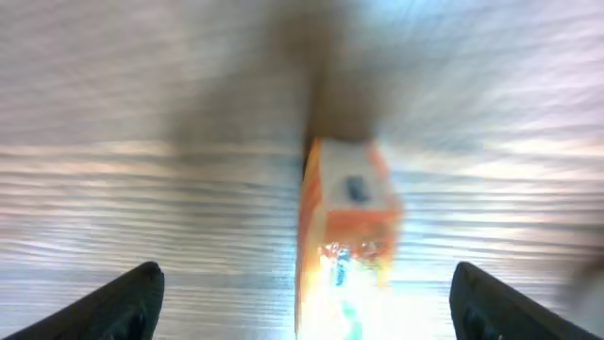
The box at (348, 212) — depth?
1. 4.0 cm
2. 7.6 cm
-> 2.
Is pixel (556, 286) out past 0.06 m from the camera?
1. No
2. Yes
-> 2.
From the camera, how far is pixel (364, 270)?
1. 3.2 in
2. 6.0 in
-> 1.
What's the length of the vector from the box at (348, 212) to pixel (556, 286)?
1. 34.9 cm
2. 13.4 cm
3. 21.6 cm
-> 2.
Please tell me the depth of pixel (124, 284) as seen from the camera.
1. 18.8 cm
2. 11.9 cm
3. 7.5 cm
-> 3.
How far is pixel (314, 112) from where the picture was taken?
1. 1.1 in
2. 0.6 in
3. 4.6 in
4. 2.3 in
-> 3.
